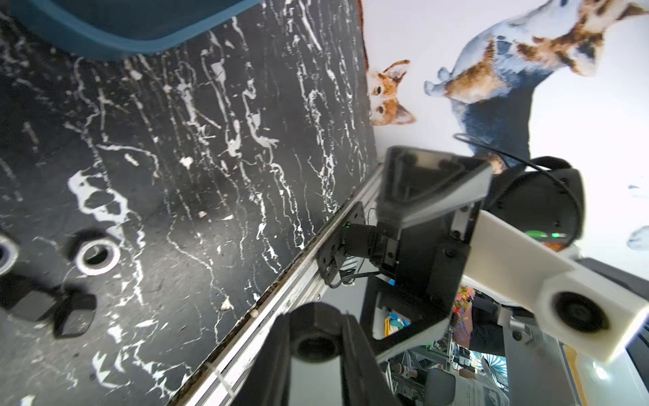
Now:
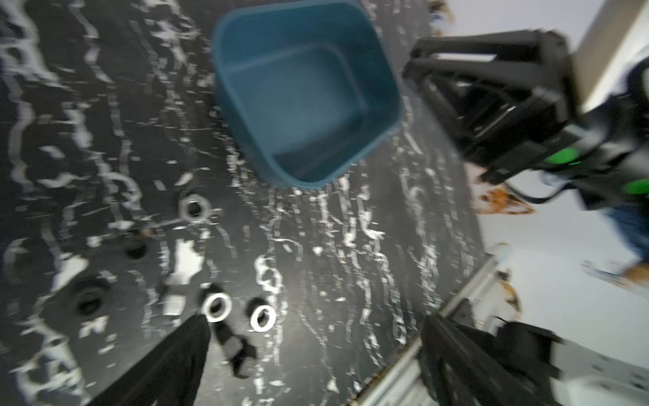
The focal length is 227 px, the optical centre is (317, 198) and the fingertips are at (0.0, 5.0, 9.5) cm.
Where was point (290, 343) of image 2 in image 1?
[158, 276]
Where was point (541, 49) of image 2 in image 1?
out of view
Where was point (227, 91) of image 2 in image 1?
out of view
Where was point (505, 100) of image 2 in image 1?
out of view
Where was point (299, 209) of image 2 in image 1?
[143, 103]
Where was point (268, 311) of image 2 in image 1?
[106, 246]
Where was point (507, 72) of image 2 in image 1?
out of view
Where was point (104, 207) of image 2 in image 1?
out of view
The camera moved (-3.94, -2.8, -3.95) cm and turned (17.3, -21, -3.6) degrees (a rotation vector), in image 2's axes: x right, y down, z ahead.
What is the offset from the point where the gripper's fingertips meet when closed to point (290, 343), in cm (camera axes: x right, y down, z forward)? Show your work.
Same point in image 1: (158, 276)
Lens distortion: small
Without the rotation = (158, 276) rotated by (-17.3, 21, 3.6) degrees = (241, 334)
Shift in x = 241 − 290 = -49 px
Pixels from centre = 241 − 317 = -76 px
Depth = (focal length × move right − pixels from centre × move ahead) ÷ shift = (227 × (-3.94) − (-76) × (-3.95)) ÷ (-49) = (-894.38 − 300.2) ÷ (-49) = -1194.58 ÷ (-49) = 24.4 cm
Right of the camera ≈ -2.9 cm
Down from the camera ≈ 14.6 cm
From the fingertips = (right, down, depth) − fingertips = (-2.9, 14.6, 24.4) − (0.0, 5.0, 9.5) = (-2.9, 9.6, 14.9) cm
Between the fingers? no
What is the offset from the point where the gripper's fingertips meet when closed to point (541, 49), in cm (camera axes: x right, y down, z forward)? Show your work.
Same point in image 1: out of view, so can't triangulate
Depth by eye ≈ 17.1 cm
Right of the camera ≈ 16.9 cm
Down from the camera ≈ -10.5 cm
From the fingertips = (right, down, depth) − fingertips = (16.9, -10.5, 17.1) − (0.0, 5.0, 9.5) = (16.9, -15.5, 7.6) cm
Between the fingers? no
